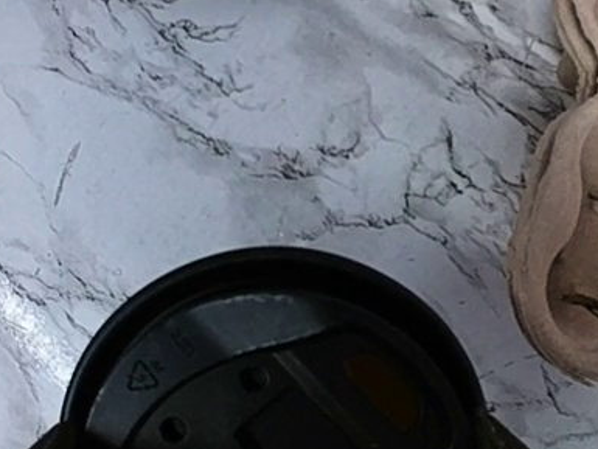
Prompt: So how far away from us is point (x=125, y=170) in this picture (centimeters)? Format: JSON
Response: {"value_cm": 21.7}

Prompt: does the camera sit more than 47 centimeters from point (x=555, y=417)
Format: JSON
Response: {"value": false}

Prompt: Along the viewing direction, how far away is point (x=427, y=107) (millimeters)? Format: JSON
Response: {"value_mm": 230}

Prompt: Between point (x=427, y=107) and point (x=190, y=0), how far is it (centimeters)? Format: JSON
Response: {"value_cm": 12.1}

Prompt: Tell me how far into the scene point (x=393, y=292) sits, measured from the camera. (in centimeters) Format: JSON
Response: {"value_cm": 10.3}

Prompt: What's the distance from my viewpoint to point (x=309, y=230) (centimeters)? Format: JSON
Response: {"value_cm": 21.8}

